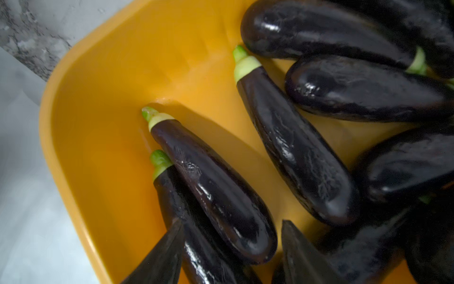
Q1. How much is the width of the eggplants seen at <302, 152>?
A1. 3.8 cm

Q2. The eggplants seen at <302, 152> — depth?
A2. 11.5 cm

